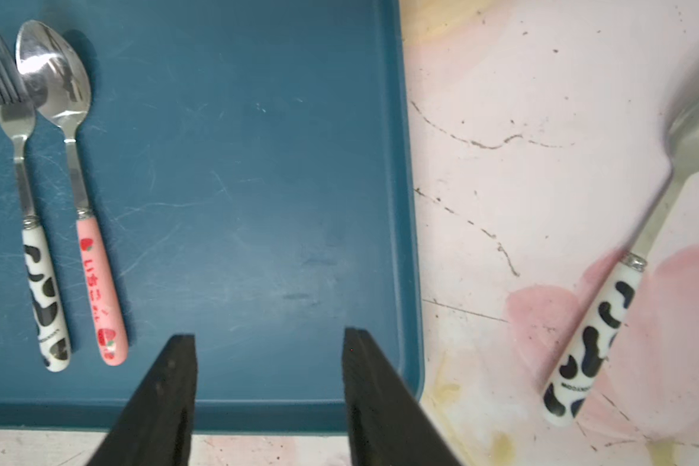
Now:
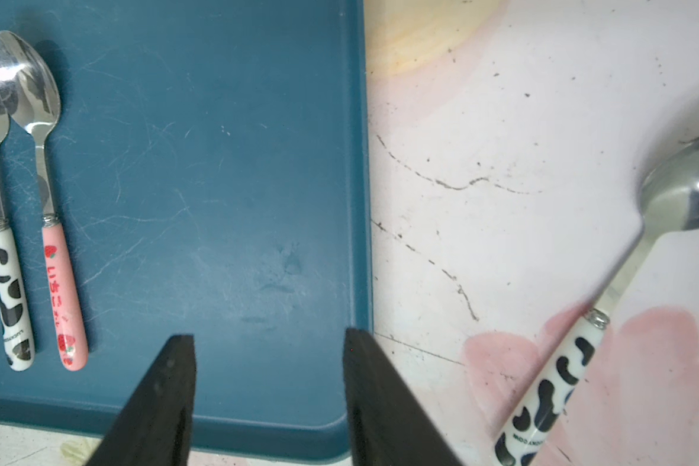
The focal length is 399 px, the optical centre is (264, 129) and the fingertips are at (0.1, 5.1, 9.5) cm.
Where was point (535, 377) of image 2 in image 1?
[578, 325]
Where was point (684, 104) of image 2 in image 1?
out of view
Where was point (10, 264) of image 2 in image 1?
[43, 262]
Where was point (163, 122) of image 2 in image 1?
[195, 104]
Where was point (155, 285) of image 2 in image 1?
[195, 271]
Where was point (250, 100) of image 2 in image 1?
[284, 77]
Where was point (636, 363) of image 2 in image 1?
[672, 303]
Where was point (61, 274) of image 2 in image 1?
[98, 267]
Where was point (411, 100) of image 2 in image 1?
[443, 64]
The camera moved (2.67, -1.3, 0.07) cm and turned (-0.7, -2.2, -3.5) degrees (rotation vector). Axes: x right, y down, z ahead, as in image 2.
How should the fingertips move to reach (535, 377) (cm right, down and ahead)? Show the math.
In image 1: (578, 325)
Lens distortion: small
With the camera's turn undone = (578, 325) rotated by (0.7, 2.2, 3.5) degrees = (589, 345)
Shift in x = 589 − 535 = 54 px
Pixels from centre = 589 − 264 = 325 px
Depth = (focal length × move right − pixels from centre × move ahead) ÷ shift = (399 × 2.67 − 325 × 0.07) ÷ 54 = (1065.33 − 22.75) ÷ 54 = 1042.58 ÷ 54 = 19.3 cm
Right of the camera ≈ 13.1 cm
Down from the camera ≈ 11.2 cm
Offset = (right, down, depth) − fingertips = (13.1, 11.2, 19.3) − (0.1, 5.1, 9.5) = (13.0, 6.1, 9.8) cm
Is that point where the fingertips would close? no
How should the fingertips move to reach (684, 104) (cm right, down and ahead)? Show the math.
In image 1: out of view, so can't triangulate
Depth ≈ 16.8 cm
Right of the camera = (x − centre x) × depth ÷ focal length = (684 − 264) × 16.8 ÷ 399 = 17.7 cm
Down from the camera = (y − centre y) × depth ÷ focal length = (104 − 129) × 16.8 ÷ 399 = -1.1 cm
Offset = (right, down, depth) − fingertips = (17.7, -1.1, 16.8) − (0.1, 5.1, 9.5) = (17.6, -6.2, 7.3) cm
Is that point where the fingertips would close? no
